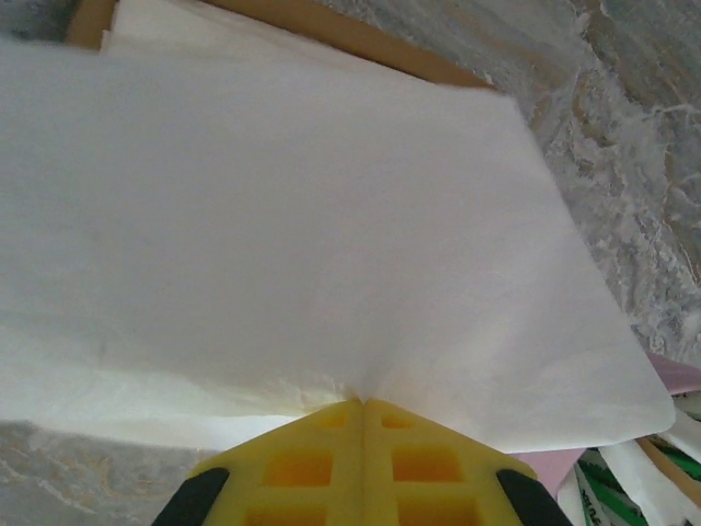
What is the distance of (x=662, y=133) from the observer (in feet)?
0.987

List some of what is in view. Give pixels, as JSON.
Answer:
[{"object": "napkin", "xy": [286, 242]}]

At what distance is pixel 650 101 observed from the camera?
0.971 ft

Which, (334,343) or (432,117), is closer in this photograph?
(334,343)

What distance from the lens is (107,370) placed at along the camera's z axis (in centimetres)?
14.9

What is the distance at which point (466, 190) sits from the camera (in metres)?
0.208

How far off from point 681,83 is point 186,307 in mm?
352

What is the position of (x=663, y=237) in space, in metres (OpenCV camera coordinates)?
(0.226, -0.019, 0.313)

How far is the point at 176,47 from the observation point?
0.218 metres

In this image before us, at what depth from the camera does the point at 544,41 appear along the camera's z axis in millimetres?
279

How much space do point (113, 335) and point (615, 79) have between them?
33.4cm

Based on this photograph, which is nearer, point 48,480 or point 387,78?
point 387,78

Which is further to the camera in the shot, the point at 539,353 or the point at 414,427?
the point at 539,353

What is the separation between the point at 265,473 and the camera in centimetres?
6.6

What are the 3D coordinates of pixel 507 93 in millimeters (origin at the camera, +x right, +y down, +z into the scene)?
(100, -112, 281)

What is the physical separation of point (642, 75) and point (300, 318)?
0.296m

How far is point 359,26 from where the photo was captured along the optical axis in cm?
21.9

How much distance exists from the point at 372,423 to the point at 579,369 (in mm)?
107
